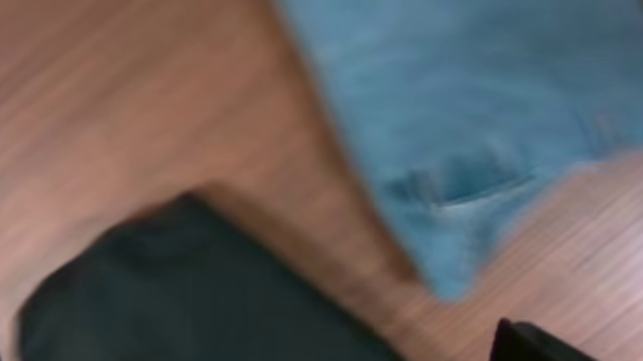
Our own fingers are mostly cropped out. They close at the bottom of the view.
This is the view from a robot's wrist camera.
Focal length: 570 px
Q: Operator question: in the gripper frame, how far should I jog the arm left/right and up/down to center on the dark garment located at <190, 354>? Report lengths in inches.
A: left: 1.5in; down: 6.7in
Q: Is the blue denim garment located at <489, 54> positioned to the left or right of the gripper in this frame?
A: right
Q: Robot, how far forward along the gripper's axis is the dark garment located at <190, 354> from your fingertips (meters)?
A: 0.164m
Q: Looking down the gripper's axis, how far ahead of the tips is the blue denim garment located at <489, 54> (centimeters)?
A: 23.8cm
